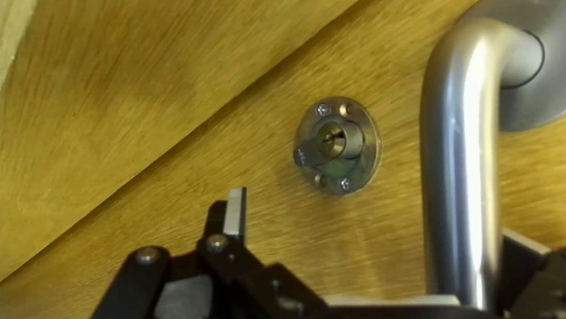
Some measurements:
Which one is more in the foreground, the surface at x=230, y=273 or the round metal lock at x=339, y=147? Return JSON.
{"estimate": "surface at x=230, y=273"}
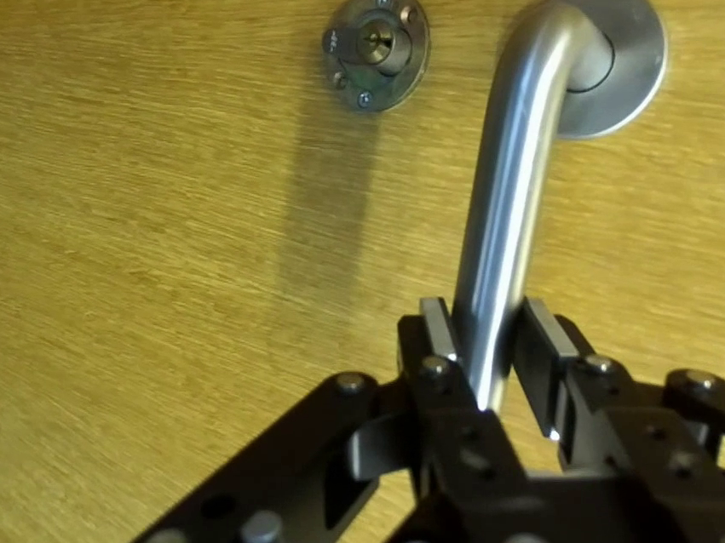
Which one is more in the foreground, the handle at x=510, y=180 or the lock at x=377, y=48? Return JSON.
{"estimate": "handle"}
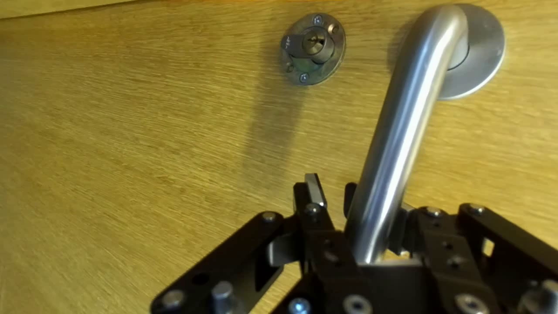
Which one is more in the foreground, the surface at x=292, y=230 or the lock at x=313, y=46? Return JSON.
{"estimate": "surface at x=292, y=230"}
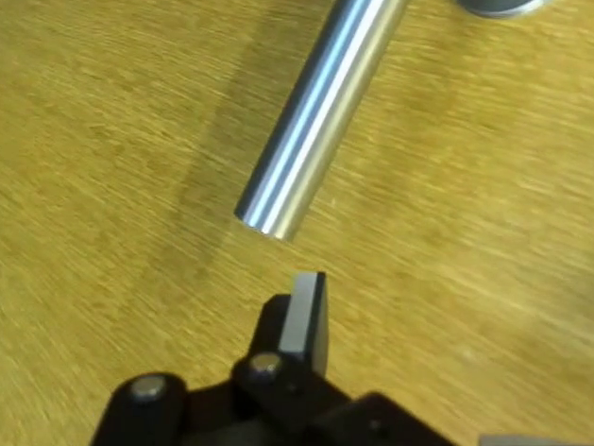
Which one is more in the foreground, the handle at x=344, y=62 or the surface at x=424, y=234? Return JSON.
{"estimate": "handle at x=344, y=62"}
